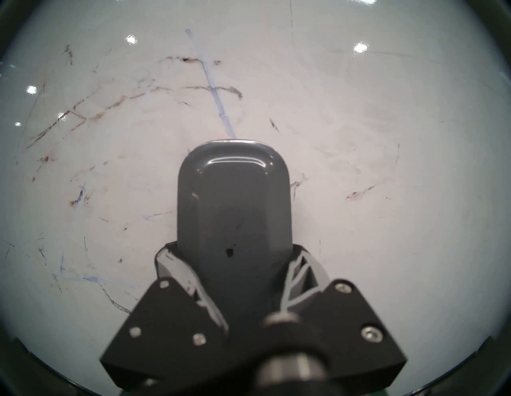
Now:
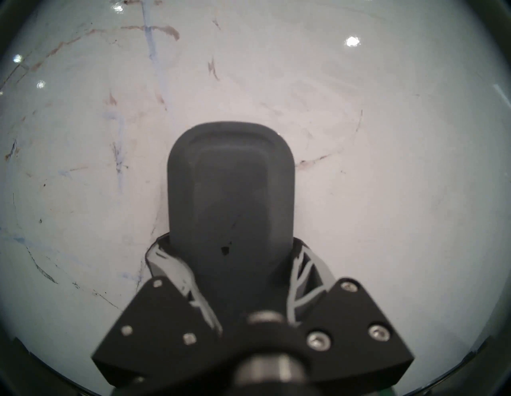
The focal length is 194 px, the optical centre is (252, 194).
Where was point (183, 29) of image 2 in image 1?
[244, 89]
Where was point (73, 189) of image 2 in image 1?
[157, 230]
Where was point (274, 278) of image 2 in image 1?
on the gripper
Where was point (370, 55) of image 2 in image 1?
[401, 93]
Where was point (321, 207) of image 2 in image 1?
[372, 229]
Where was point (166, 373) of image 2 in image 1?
on the gripper
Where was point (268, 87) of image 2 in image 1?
[321, 134]
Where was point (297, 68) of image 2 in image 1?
[342, 114]
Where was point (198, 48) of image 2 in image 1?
[259, 106]
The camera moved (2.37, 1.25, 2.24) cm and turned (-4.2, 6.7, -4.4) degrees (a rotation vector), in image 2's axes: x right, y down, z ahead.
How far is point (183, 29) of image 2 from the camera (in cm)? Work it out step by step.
In image 1: (244, 89)
Lens distortion: too large to triangulate
Estimated depth: about 9.0 cm
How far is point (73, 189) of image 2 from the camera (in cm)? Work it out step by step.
In image 1: (157, 230)
Lens distortion: too large to triangulate
Estimated depth: about 9.6 cm
